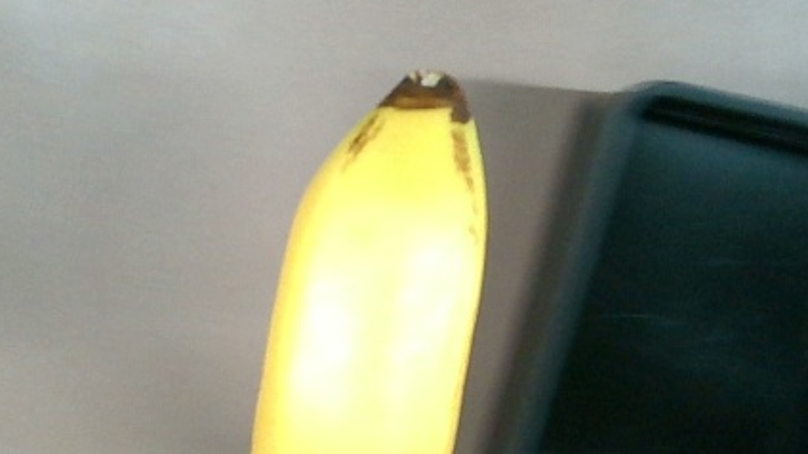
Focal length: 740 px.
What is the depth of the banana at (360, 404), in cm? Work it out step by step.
True size ≈ 3.5 cm
Endpoints: (260, 391), (458, 417)
Apparent size = √((458 - 260)² + (417 - 391)²) = 200 px
Depth = focal length · true size / apparent size = 740 · 3.5 / 200 = 12.9 cm
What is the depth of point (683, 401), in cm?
35.2
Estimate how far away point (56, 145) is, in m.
0.33
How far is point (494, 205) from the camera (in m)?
0.33
